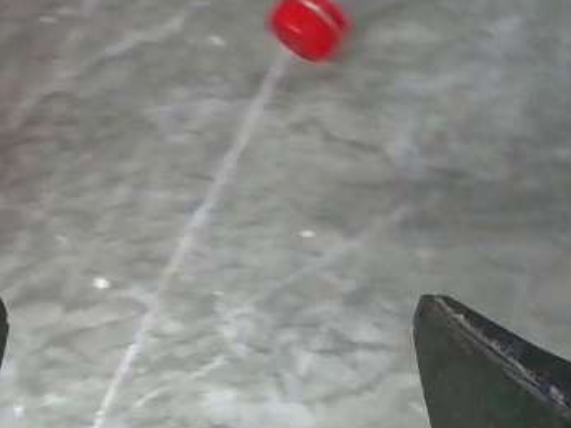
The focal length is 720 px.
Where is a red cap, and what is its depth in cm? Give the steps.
Pixel: (308, 25)
Endpoints: (278, 1), (337, 45)
Size in the image = √((337 − 278)² + (45 − 1)²) = 74 px
Actual size ≈ 3.2 cm
Depth = focal length × actual size / size in the image = 720 × 3.2 / 74 = 31.1 cm
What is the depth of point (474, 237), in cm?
31.1
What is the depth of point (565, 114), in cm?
31.7
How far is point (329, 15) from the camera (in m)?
0.302
